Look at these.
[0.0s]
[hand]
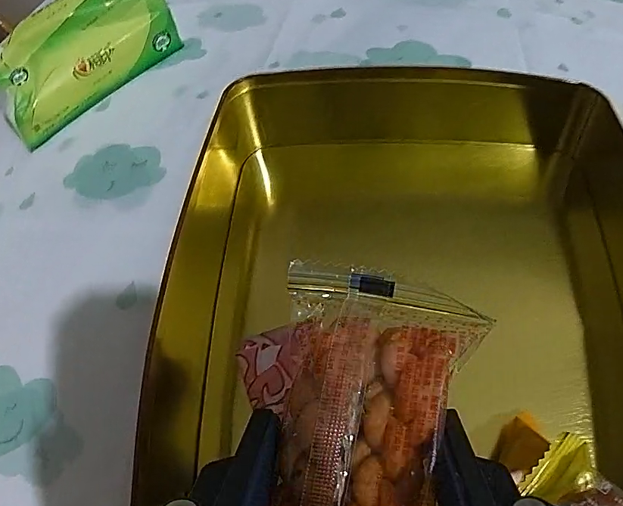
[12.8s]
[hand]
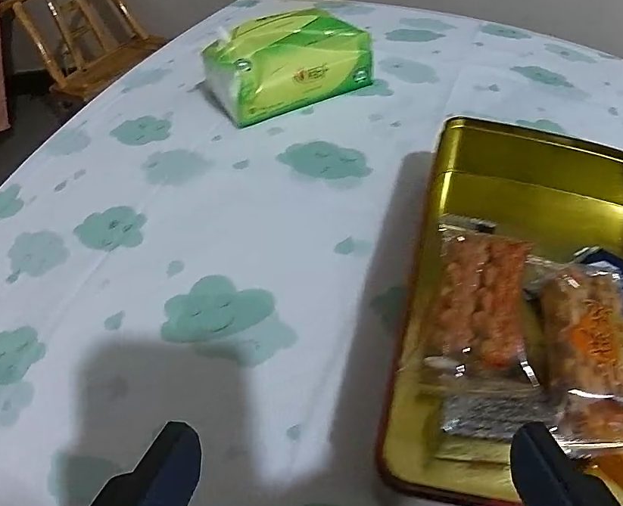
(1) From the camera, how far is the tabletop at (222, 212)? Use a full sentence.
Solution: The tabletop at (222, 212) appears at a camera distance of 0.316 m.
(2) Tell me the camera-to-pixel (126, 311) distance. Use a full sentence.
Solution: The depth of pixel (126, 311) is 0.268 m.
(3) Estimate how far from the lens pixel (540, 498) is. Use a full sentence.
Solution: From the viewpoint of this photo, pixel (540, 498) is 0.079 m away.
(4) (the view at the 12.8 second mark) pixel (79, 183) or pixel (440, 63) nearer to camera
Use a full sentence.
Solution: Comparing how far pixel (79, 183) and pixel (440, 63) are from the camera, the nearer is pixel (79, 183).
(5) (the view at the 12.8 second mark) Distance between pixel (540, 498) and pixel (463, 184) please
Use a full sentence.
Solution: Pixel (463, 184) lies at a distance from pixel (540, 498) of about 0.255 m.
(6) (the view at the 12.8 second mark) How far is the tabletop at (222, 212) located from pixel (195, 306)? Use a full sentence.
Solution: The segment joining the tabletop at (222, 212) and pixel (195, 306) has a length of 0.077 m.
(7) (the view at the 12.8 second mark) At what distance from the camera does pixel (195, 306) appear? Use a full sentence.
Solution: Relative to the camera, pixel (195, 306) sits at a depth of 0.266 m.
